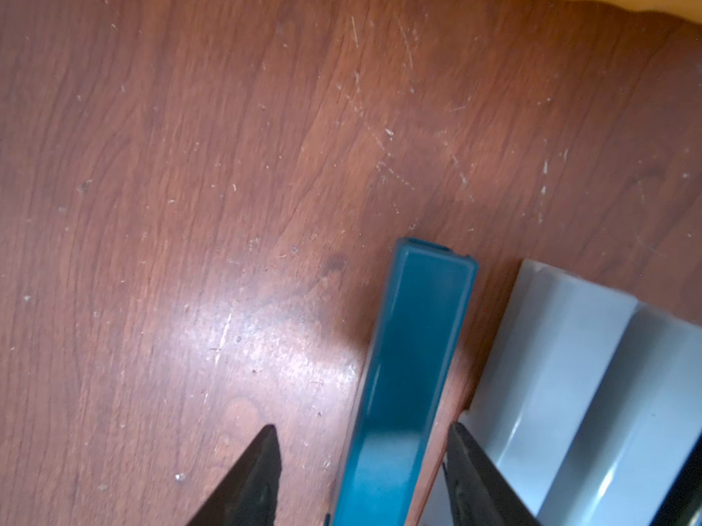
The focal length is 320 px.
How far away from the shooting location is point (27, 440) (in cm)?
15.3

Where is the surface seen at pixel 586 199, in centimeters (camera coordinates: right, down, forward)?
(9.8, -2.5, 12.6)

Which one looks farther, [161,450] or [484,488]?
[161,450]

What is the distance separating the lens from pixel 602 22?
11.7 centimetres

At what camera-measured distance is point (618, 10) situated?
0.379 feet

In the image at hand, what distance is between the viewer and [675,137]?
0.120 meters

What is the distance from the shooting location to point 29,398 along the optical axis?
0.150 m

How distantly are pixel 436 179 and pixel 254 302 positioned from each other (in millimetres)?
91

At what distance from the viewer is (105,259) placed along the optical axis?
0.458ft

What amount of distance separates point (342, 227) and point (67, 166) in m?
0.114

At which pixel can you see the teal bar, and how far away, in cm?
(398,377), 10.8 cm

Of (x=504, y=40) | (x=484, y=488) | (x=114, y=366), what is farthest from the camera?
(x=114, y=366)

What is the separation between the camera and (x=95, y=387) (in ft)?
0.486

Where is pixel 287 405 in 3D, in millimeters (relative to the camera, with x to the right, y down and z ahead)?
(-29, 61, 145)

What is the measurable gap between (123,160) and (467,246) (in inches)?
5.70

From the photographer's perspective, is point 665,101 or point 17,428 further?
point 17,428

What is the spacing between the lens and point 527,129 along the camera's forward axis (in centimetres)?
12.3

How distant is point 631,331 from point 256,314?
14.5cm
